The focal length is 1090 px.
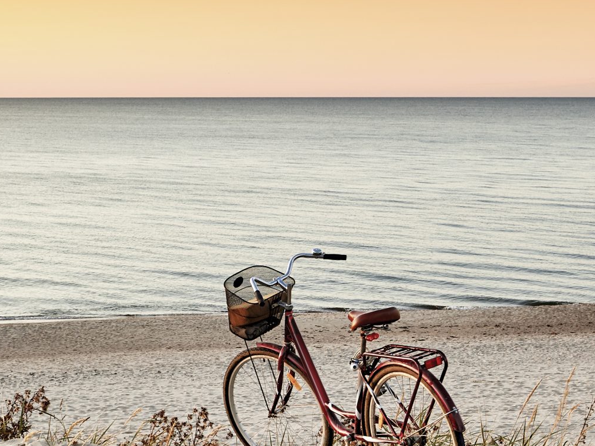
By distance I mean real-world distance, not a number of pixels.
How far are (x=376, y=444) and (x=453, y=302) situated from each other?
48.6 feet

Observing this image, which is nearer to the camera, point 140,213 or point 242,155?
point 140,213

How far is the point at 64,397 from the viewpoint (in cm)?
1223

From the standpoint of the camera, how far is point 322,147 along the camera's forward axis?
80.2m

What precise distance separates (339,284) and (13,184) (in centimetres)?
2861

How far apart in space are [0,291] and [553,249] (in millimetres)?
13669

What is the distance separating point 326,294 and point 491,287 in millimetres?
3474

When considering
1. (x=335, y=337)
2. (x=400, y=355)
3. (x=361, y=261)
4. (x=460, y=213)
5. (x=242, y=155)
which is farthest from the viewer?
(x=242, y=155)

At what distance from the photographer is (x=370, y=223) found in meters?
34.1

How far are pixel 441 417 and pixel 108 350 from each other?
35.4ft

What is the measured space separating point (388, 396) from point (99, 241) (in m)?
23.1

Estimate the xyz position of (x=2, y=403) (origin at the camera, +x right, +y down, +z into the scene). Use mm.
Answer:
(-3294, 2010, 11881)

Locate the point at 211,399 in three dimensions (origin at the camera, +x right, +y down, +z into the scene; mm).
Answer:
(-983, 2014, 12286)

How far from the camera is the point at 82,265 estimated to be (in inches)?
990

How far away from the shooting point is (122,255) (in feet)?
88.0

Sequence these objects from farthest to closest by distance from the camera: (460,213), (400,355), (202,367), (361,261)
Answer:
(460,213) > (361,261) > (202,367) > (400,355)

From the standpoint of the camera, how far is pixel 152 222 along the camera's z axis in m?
33.7

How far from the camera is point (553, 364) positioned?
573 inches

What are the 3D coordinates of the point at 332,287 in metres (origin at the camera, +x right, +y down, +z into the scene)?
(0.74, 1.39, 23.18)

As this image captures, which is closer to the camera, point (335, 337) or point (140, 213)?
point (335, 337)

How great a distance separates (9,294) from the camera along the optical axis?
21.7m

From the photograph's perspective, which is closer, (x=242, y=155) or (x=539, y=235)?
(x=539, y=235)

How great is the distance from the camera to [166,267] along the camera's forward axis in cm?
2526
